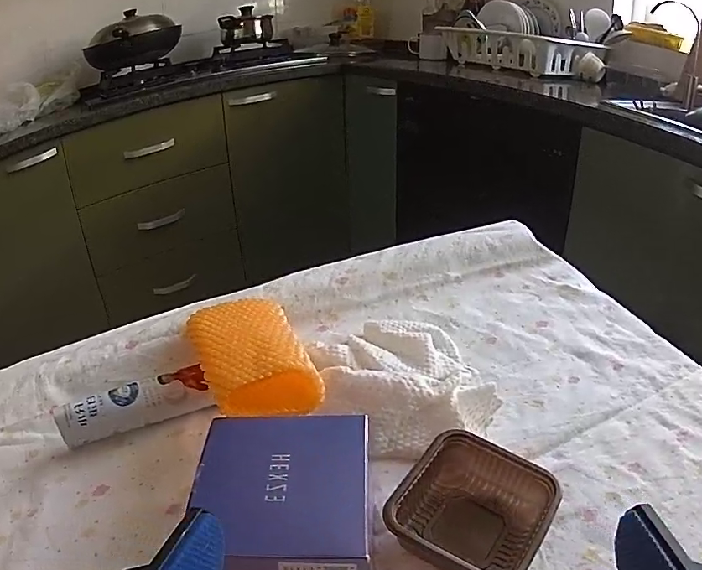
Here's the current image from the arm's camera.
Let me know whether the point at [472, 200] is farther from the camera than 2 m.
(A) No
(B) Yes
A
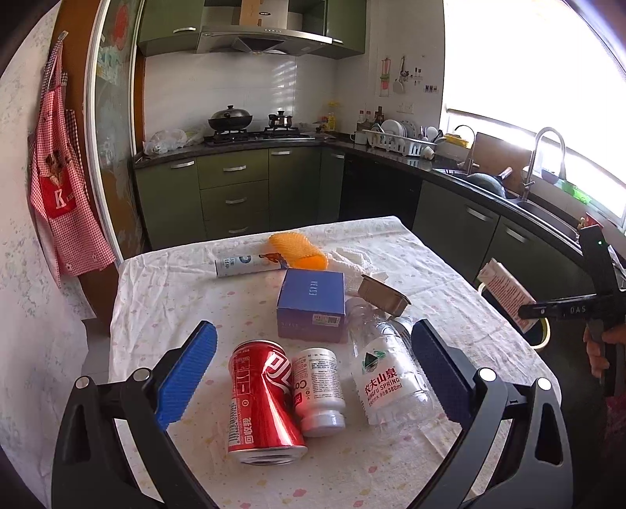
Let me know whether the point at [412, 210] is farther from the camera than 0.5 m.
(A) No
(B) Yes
B
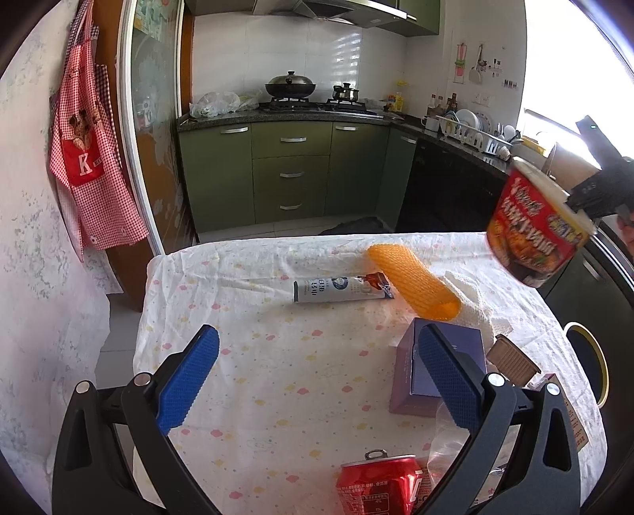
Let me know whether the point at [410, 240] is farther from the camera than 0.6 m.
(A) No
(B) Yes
A
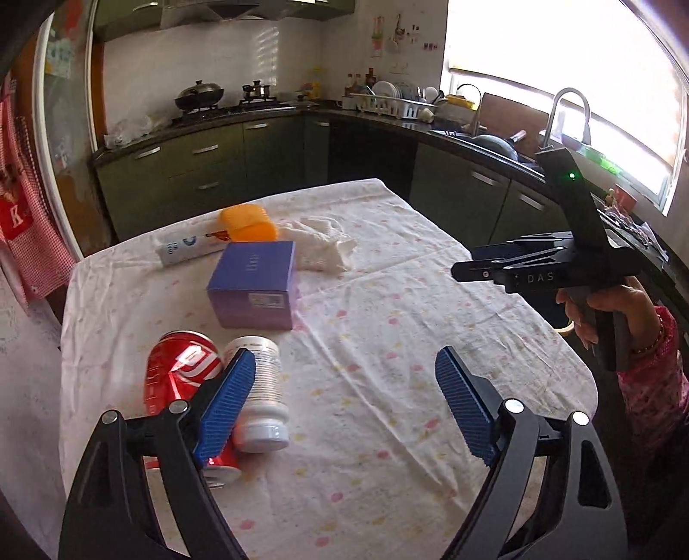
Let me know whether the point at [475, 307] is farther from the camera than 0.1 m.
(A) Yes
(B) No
A
